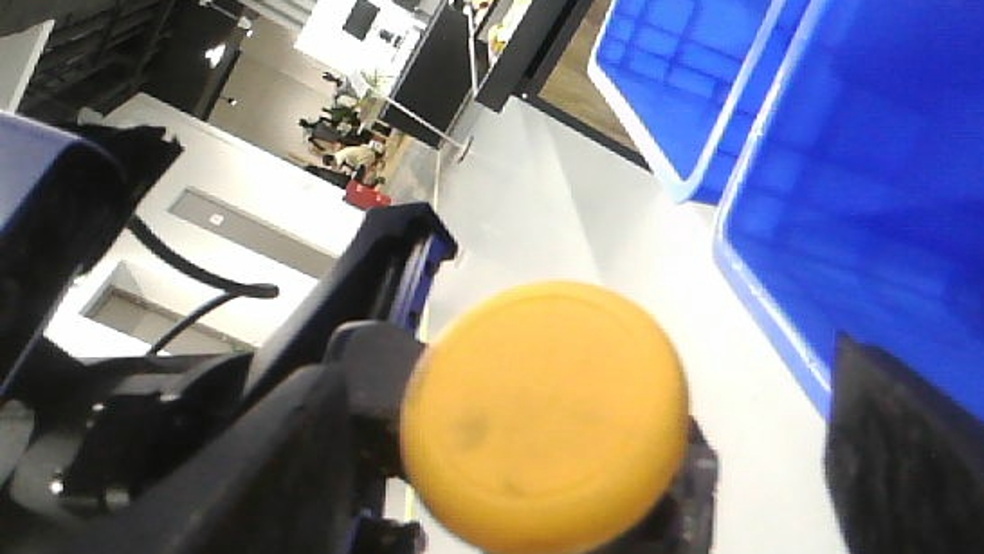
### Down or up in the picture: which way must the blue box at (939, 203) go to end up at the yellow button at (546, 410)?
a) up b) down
b) down

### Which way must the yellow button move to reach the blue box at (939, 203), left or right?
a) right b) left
a) right

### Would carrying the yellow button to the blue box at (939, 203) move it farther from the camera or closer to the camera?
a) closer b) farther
b) farther

